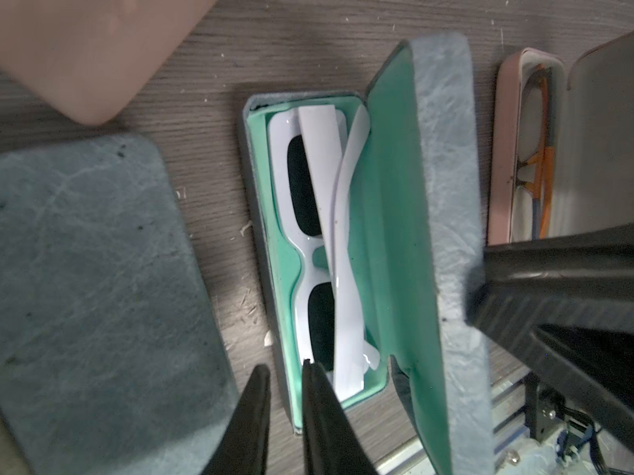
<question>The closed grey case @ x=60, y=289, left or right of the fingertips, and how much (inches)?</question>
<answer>About 2.5 in to the left.</answer>
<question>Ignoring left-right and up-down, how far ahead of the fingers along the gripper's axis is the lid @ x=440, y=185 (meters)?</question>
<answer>0.021 m.</answer>
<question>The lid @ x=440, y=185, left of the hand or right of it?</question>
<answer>Right, I think.</answer>
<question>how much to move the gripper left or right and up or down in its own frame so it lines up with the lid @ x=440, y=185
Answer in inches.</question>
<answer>Shift 2.0 in to the right and 2.4 in up.</answer>
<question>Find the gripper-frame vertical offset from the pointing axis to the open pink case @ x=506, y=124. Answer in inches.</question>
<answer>It's 2.5 in up in the gripper's frame.</answer>
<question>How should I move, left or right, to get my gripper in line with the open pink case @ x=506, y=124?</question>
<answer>For the open pink case @ x=506, y=124, it's right.</answer>
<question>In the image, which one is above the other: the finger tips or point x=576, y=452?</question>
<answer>The finger tips appear above point x=576, y=452 in the image.</answer>
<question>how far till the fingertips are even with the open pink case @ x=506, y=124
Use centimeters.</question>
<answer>Approx. 15.3 cm.</answer>
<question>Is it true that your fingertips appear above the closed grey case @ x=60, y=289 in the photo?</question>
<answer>No.</answer>
